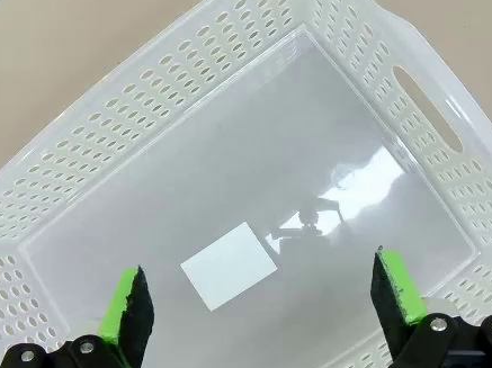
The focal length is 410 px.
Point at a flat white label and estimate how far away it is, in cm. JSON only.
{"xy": [230, 265], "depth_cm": 24.1}
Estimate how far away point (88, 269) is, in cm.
25.4
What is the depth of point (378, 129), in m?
0.24
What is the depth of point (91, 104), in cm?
19.9
